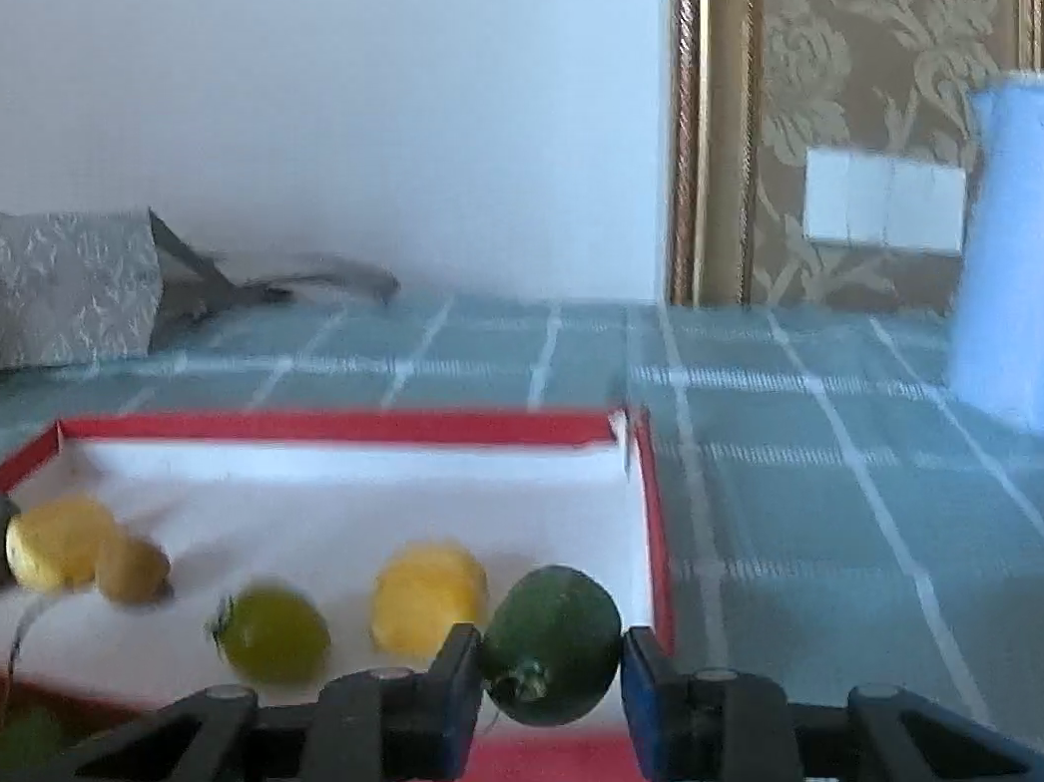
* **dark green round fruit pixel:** [553, 641]
